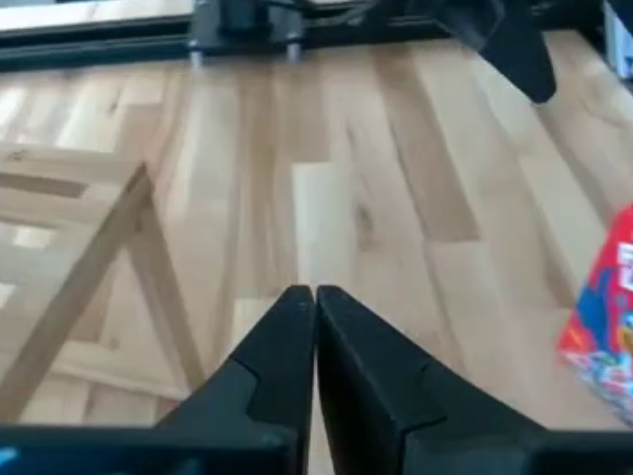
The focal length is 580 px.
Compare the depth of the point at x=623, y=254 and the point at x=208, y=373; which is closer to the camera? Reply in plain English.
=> Looking at the point at x=623, y=254 and the point at x=208, y=373, the camera sits closer to the point at x=623, y=254.
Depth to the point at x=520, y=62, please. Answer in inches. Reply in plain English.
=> The point at x=520, y=62 sits 9.1 in from the camera.
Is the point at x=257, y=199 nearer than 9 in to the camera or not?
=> no
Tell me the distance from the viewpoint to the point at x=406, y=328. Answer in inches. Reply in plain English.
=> Seen from the camera, the point at x=406, y=328 lies at a depth of 14.5 in.
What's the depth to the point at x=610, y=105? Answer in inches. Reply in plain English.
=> The distance between the lens and the point at x=610, y=105 is 21.0 in.
